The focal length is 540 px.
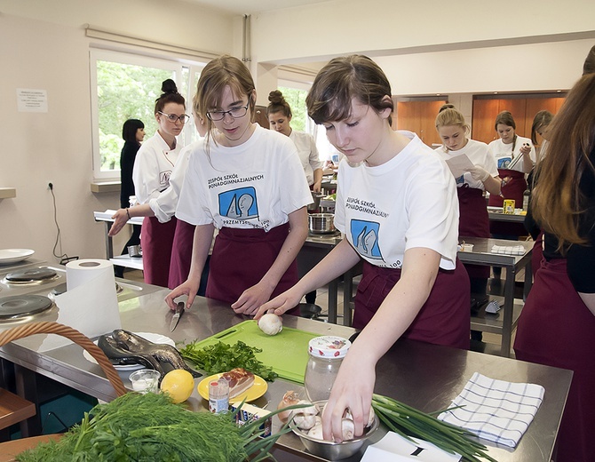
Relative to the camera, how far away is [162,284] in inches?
137

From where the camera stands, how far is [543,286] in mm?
1633

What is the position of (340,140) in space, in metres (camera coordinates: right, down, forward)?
(0.10, -0.22, 1.31)

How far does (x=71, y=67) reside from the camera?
5160 millimetres

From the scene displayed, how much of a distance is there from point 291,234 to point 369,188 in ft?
1.82

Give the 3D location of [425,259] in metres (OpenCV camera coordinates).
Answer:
(0.28, 0.06, 1.19)

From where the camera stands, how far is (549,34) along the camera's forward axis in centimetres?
494

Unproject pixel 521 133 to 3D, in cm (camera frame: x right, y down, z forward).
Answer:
(339, -147, 819)

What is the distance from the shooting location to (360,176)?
5.07 ft

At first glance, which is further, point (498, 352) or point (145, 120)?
point (145, 120)

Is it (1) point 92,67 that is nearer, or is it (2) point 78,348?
(2) point 78,348

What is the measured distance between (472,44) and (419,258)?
488 cm

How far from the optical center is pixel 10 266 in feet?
7.64

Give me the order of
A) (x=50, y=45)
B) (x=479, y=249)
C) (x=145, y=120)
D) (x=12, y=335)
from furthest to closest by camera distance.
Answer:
(x=145, y=120) > (x=50, y=45) > (x=479, y=249) > (x=12, y=335)

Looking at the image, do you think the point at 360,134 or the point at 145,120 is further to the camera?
the point at 145,120

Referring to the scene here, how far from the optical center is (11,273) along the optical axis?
2.12 meters

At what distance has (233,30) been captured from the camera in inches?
276

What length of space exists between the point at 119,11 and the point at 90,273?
4773 mm

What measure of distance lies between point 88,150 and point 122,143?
506 millimetres

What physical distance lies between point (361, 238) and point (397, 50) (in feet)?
15.9

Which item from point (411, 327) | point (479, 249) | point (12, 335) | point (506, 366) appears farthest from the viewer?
point (479, 249)

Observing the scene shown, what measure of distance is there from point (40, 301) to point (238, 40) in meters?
5.90

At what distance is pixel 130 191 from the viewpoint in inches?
207
